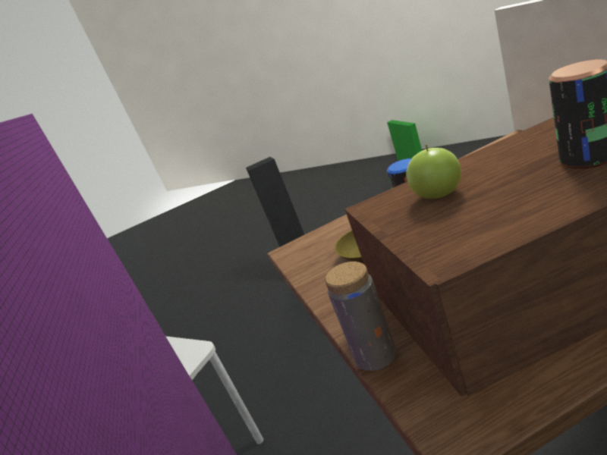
Given 30cm, is the can located at <580, 113> nearer the camera than that?
Options: Yes | No
No
Under 34cm from the camera, the jar located at <360, 315>?
Options: Yes | No
No
Find the distance between the surface at <541, 113> and the camera.
Options: 113.5cm | 68.0cm
113.5cm
Camera distance of the surface at <526, 348>?
Options: 76.5cm | 38.7cm | 54.4cm
54.4cm
Between the surface at <520, 293> and the surface at <216, 403>, which is nearer the lens?
Options: the surface at <520, 293> | the surface at <216, 403>
the surface at <520, 293>
what is distance of the surface at <501, 312> to the camera
Options: 162.7cm | 51.7cm | 91.7cm | 29.1cm
51.7cm
How far away from the viewer does the surface at <496, 309> sit?
Options: 82.3cm | 51.3cm | 32.0cm | 131.9cm
51.3cm
